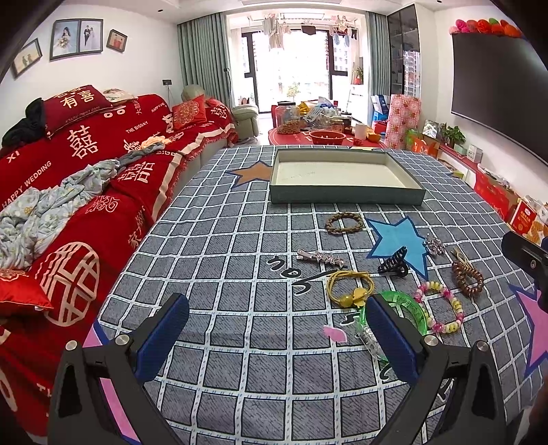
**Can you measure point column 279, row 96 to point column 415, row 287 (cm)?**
Around 500.3 cm, point to point.

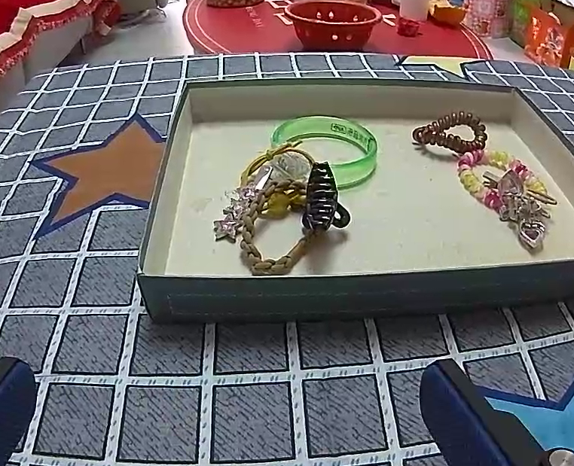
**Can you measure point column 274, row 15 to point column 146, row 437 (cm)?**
Around 103.9 cm, point to point.

